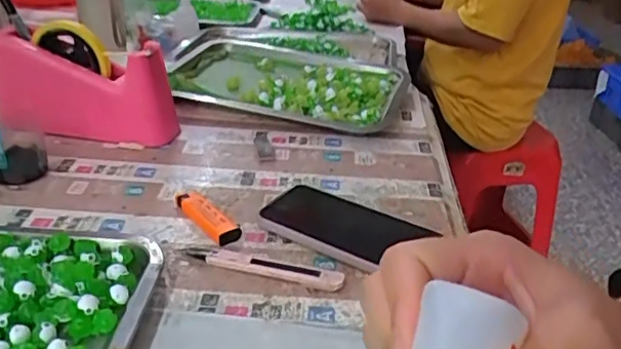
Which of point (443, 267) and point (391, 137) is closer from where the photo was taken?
point (443, 267)

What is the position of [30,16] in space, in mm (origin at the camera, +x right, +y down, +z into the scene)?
(-493, -277, 1037)

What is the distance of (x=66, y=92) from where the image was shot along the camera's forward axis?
2.234 ft

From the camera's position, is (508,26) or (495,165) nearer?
(508,26)

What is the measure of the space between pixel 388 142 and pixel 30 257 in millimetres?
407

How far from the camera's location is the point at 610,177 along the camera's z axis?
102.00 inches

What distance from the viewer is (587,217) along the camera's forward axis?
2236 millimetres

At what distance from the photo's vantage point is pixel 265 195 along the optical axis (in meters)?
0.582

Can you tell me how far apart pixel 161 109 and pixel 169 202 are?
253 mm

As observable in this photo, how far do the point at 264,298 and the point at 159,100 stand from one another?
400 mm

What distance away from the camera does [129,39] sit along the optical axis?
1046 millimetres

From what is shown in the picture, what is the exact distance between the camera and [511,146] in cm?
137.1

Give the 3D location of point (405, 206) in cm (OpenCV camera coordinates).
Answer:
(9.2, 3.1, 57.2)

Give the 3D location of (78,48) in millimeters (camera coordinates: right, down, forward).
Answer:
(-259, -140, 656)

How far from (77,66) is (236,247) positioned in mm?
296

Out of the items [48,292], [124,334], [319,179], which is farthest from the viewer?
[319,179]

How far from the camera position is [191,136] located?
697 mm

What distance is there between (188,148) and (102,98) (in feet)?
0.383

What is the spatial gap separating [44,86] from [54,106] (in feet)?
0.104

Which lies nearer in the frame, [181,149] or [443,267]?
[443,267]

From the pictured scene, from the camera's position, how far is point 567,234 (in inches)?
82.16

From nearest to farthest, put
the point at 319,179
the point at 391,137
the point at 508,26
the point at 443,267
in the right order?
the point at 443,267 < the point at 319,179 < the point at 391,137 < the point at 508,26

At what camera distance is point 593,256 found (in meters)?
1.967
